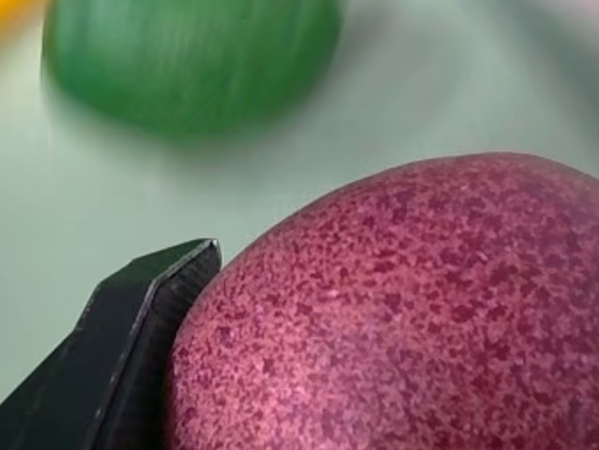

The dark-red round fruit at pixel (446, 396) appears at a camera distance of 59 millimetres.
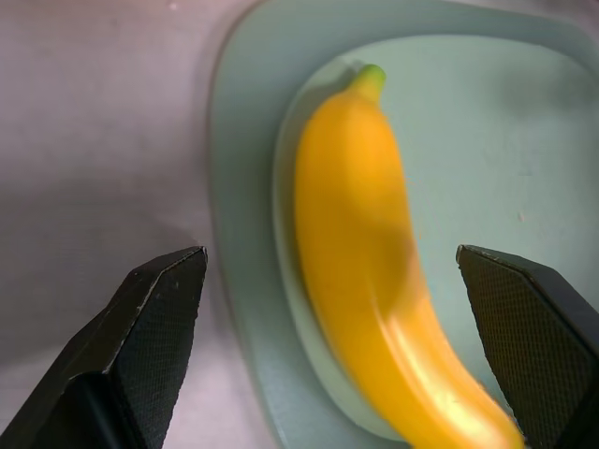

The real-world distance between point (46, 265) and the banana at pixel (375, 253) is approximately 86 millimetres.
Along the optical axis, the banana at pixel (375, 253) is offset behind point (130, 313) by 36 millimetres.
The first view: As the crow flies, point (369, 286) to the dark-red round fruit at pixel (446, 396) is 12 millimetres.
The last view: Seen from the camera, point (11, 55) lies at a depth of 94 millimetres.
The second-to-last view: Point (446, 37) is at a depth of 171 millimetres.
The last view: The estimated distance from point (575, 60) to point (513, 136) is 95 millimetres.
